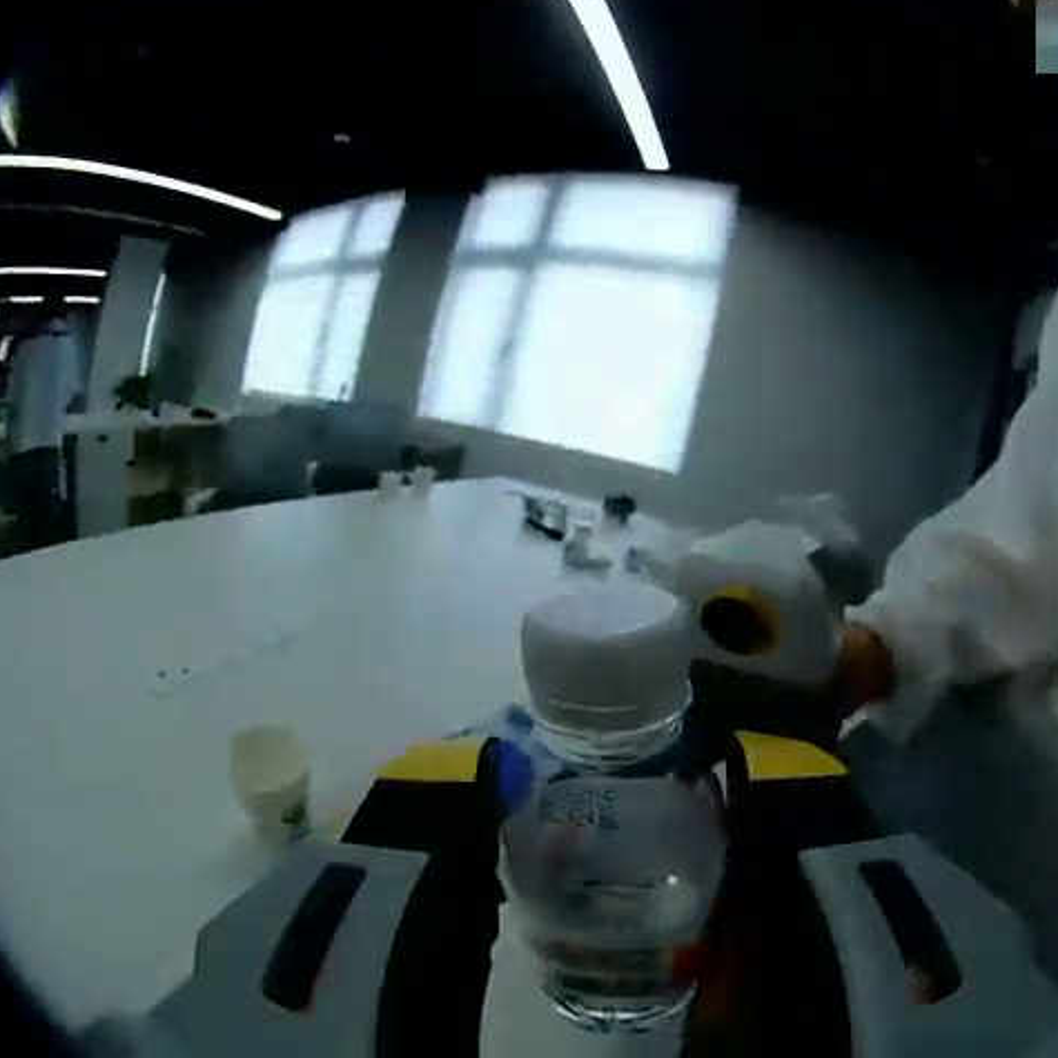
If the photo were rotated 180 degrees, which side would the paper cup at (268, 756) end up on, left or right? right
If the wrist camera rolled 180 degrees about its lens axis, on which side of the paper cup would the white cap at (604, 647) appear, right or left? left
